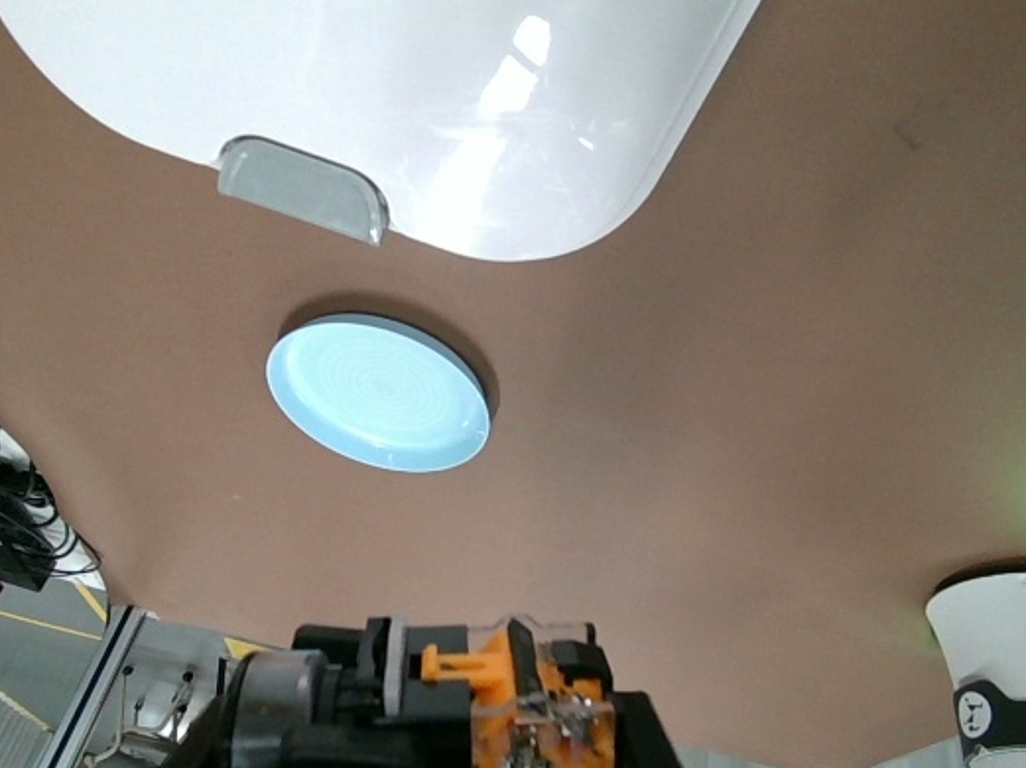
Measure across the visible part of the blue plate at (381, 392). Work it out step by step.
True span: about 18.5 cm
Edges: (273, 349), (487, 434)
Span in the image = sqrt((487 - 273)^2 + (434 - 349)^2) = 230 px
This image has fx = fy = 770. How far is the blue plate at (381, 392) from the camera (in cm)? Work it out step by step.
Distance = focal length * true span / span in the image = 770 * 18.5 / 230 = 61.9 cm
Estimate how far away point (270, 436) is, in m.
0.736
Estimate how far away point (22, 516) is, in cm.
100.5
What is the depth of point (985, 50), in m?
0.340
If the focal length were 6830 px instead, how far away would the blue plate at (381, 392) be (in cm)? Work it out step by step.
Distance = focal length * true span / span in the image = 6830 * 18.5 / 230 = 549.4 cm
